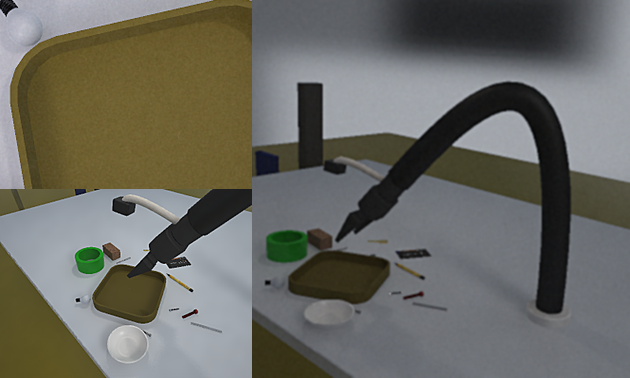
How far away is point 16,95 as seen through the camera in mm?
232

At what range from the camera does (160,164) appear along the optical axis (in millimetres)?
246

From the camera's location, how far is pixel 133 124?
251mm

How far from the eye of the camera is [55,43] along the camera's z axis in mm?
237
